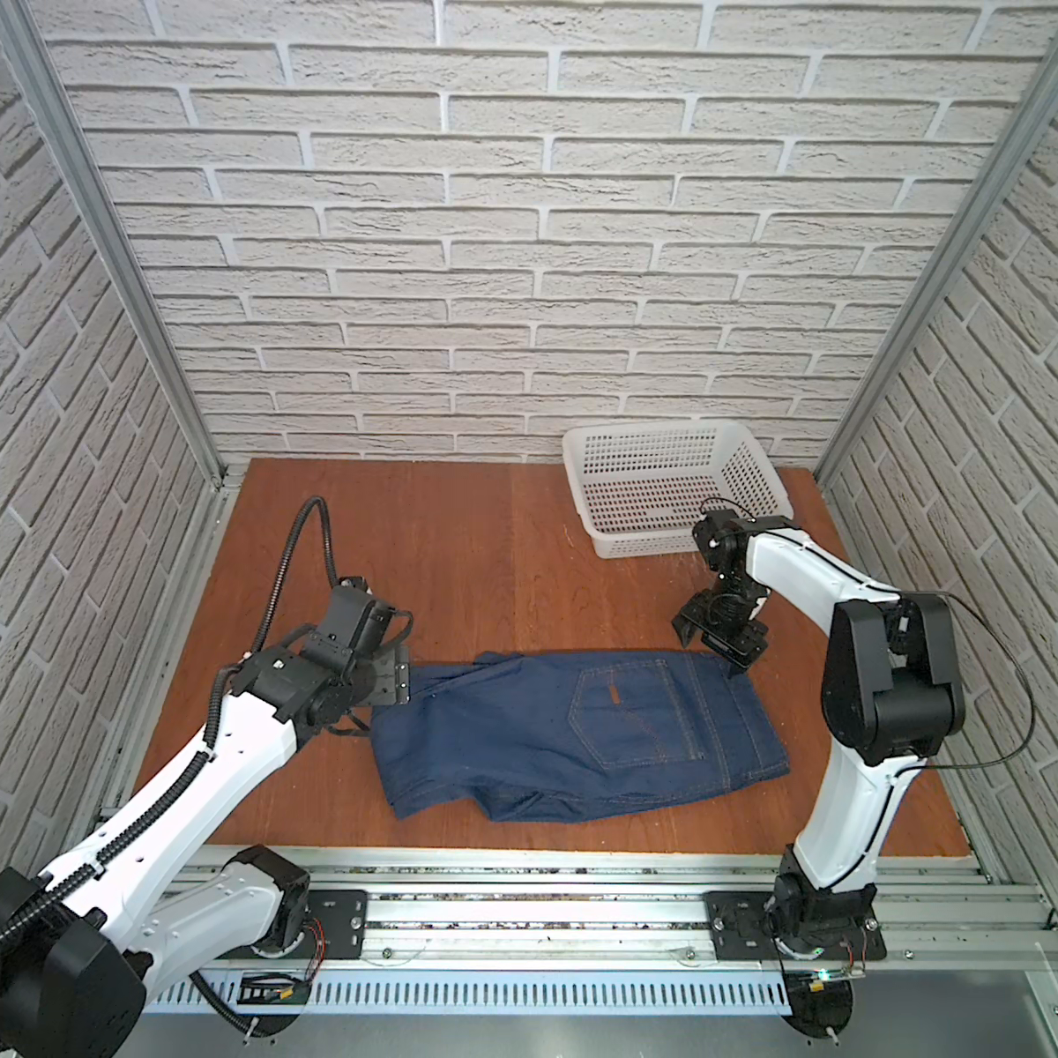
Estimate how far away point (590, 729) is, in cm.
87.5
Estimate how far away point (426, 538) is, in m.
1.15
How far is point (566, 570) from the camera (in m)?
1.10
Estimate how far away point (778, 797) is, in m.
0.86
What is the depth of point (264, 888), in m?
0.63
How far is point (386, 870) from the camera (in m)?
0.82
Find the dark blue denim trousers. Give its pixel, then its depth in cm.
(503, 738), 87.9 cm
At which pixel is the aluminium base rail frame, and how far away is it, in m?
(454, 929), 0.766 m
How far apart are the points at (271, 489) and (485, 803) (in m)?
0.72
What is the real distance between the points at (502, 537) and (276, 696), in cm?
66.7
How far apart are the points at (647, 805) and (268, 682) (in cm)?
54.0
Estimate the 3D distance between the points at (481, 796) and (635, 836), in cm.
21.1
